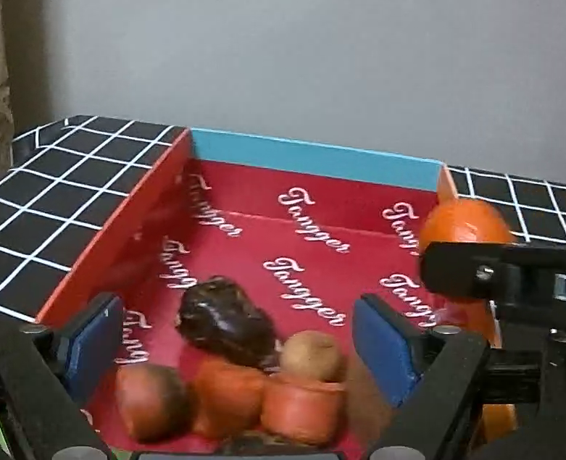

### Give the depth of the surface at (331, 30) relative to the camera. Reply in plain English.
About 18.5 in from the camera.

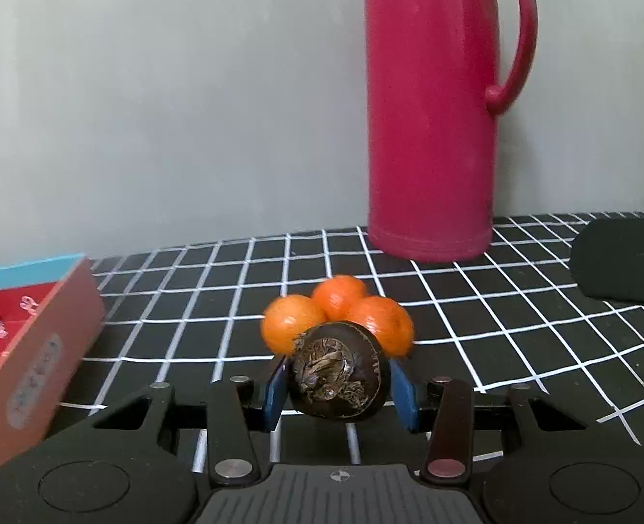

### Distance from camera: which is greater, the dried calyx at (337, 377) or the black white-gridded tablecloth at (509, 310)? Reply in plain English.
That's the black white-gridded tablecloth.

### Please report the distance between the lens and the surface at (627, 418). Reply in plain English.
About 5.4 in.

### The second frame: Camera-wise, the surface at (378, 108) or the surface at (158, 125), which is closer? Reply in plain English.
The surface at (378, 108) is nearer the lens.

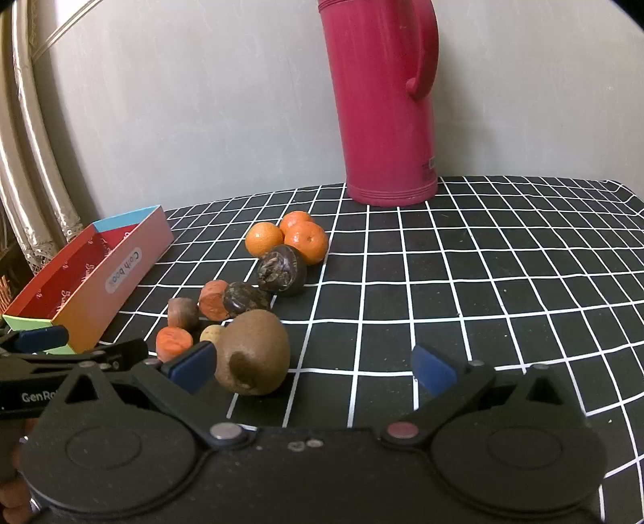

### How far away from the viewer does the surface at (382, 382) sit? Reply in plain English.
I'd estimate 7.0 in.

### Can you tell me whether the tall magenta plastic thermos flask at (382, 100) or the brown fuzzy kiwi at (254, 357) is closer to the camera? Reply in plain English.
The nearer one is the brown fuzzy kiwi.

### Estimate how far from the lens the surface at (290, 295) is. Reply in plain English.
Estimated at 10.3 in.

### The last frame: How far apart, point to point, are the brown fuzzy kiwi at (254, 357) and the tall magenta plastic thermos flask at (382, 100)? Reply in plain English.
Around 11.9 in, point to point.

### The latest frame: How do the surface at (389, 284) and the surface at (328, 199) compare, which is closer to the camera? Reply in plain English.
Going with the surface at (389, 284).

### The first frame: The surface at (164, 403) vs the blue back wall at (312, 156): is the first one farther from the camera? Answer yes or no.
no

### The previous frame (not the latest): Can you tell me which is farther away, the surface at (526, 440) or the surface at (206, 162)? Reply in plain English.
It would be the surface at (206, 162).

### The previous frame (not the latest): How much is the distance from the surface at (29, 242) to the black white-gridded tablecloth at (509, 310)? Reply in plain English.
It comes to 24.4 in.

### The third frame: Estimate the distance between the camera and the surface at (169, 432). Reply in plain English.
That's 2.0 in.

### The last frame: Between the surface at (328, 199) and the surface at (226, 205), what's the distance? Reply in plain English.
Somewhere around 6.9 in.

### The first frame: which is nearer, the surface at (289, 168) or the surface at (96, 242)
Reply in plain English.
Going with the surface at (96, 242).

